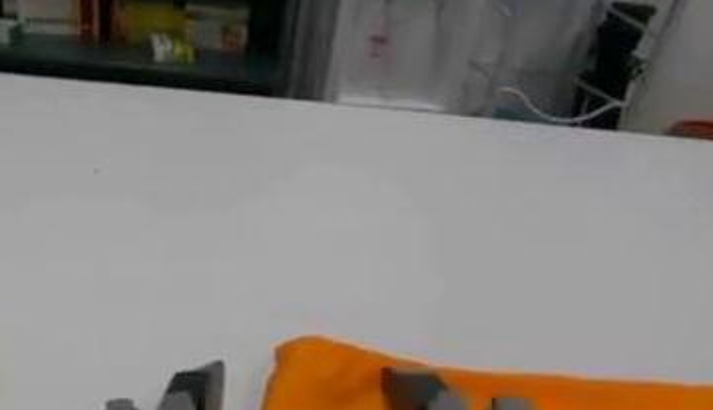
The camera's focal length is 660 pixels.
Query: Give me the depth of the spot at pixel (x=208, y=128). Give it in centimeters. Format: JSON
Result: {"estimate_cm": 36.8}
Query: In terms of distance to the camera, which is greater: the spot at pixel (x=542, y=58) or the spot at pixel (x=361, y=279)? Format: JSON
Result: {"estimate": "spot at pixel (x=542, y=58)"}
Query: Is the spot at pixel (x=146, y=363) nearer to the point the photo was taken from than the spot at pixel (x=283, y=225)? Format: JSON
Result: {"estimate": true}
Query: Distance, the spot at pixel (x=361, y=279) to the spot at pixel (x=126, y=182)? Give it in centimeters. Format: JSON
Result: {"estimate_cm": 12.3}
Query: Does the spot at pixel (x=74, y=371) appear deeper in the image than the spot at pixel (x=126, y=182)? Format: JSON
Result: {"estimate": false}
